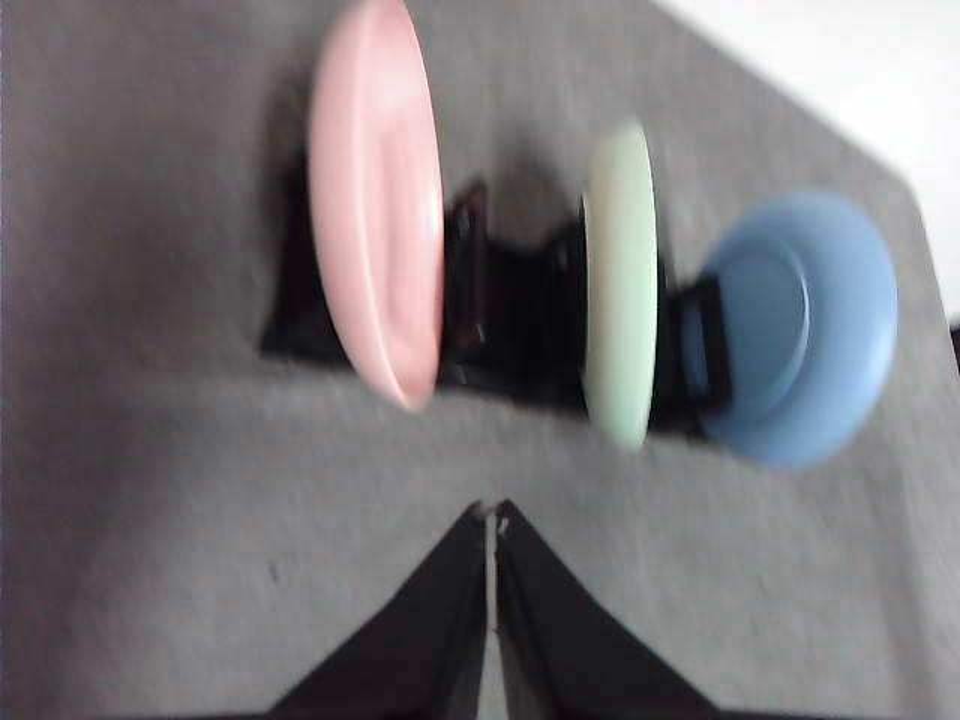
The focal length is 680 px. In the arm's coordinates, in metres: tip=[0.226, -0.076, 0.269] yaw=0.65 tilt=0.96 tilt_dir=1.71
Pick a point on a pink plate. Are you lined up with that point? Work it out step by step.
Pink plate: pixel (395, 198)
Where the gripper would land, going straight down: (175, 623)
Gap right in the picture ≈ 0.052 m
Gap up in the picture ≈ 0.205 m
Picture right, in the arm's axes = (cos(yaw), sin(yaw)) = (cos(0.65), sin(0.65)) = (0.796, 0.605)
Picture up, in the arm's axes = (-sin(yaw), cos(yaw)) = (-0.605, 0.796)
Move = gap right × picture right + gap up × picture up = 0.052 × (0.796, 0.605) + 0.205 × (-0.605, 0.796) = (-0.083, 0.195) m
New position = tip + move = (0.226, -0.076) + (-0.083, 0.195) = (0.143, 0.119) m
Length of the move = √((-0.083)² + 0.195²) = 0.212 m
Lined up (within 0.02 m)? 0.212 ≥ 0.02, so no
